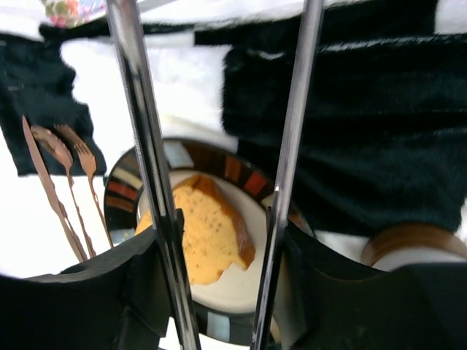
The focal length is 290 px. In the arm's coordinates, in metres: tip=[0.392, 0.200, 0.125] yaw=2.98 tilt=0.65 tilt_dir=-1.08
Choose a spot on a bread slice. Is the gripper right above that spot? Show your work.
Bread slice: at (216, 242)
Going straight down, the gripper lands at: (264, 174)
Error right in the image ≈ -0.038 m
Error up in the image ≈ -0.063 m
Image right, in the arm's axes = (cos(yaw), sin(yaw)) = (cos(2.98), sin(2.98)) = (-0.987, 0.161)
Image up, in the arm's axes = (-sin(yaw), cos(yaw)) = (-0.161, -0.987)
Move = error right × image right + error up × image up = -0.038 × (-0.987, 0.161) + (-0.063) × (-0.161, -0.987) = (0.048, 0.056) m
New position = tip + move = (0.392, 0.200) + (0.048, 0.056) = (0.440, 0.256) m
Distance to move = √(0.048² + 0.056²) = 0.074 m
Lined up (within 0.02 m)? 0.074 ≥ 0.02, so no
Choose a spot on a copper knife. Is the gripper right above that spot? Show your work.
Copper knife: at (57, 207)
Going straight down, the gripper lands at: (264, 174)
Error right in the image ≈ -0.275 m
Error up in the image ≈ -0.089 m
Image right, in the arm's axes = (cos(yaw), sin(yaw)) = (cos(2.98), sin(2.98)) = (-0.987, 0.161)
Image up, in the arm's axes = (-sin(yaw), cos(yaw)) = (-0.161, -0.987)
Move = error right × image right + error up × image up = -0.275 × (-0.987, 0.161) + (-0.089) × (-0.161, -0.987) = (0.286, 0.044) m
New position = tip + move = (0.392, 0.200) + (0.286, 0.044) = (0.678, 0.244) m
Distance to move = √(0.286² + 0.044²) = 0.289 m
Lined up (within 0.02 m)? 0.289 ≥ 0.02, so no
